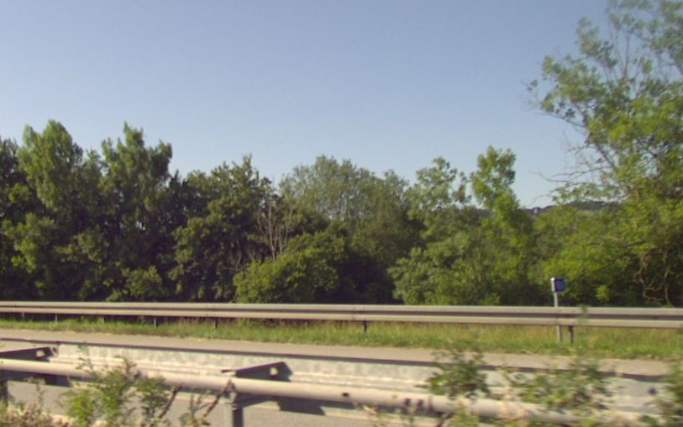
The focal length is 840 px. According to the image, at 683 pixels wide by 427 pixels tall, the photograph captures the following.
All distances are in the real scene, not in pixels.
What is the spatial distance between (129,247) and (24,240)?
650 cm

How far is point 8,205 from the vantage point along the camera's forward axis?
54232mm

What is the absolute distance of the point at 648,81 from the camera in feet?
121

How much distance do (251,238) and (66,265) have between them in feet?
40.4

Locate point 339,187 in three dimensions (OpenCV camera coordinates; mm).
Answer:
(-292, -1620, 57244)

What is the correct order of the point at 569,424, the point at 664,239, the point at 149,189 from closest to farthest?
1. the point at 569,424
2. the point at 664,239
3. the point at 149,189

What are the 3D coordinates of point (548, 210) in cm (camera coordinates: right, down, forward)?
(794, -4, 3549)

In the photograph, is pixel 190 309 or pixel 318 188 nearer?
pixel 190 309

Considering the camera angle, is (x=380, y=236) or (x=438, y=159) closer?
(x=438, y=159)

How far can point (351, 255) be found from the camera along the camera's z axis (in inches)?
2085

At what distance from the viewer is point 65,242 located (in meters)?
50.8

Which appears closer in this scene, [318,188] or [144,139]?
[144,139]

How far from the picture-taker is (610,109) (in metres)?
35.6

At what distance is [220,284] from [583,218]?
2060cm

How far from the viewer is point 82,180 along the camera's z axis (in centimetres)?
5421

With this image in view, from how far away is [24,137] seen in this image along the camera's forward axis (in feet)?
167

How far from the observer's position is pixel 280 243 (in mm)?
52382

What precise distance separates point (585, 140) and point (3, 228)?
32.4m

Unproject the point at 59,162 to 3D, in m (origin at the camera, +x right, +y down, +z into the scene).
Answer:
(-17.41, -3.17, 50.06)

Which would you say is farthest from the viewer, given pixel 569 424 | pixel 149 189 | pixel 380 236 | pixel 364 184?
pixel 364 184

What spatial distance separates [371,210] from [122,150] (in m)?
16.8

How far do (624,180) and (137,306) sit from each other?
19792 millimetres

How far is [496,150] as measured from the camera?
129ft
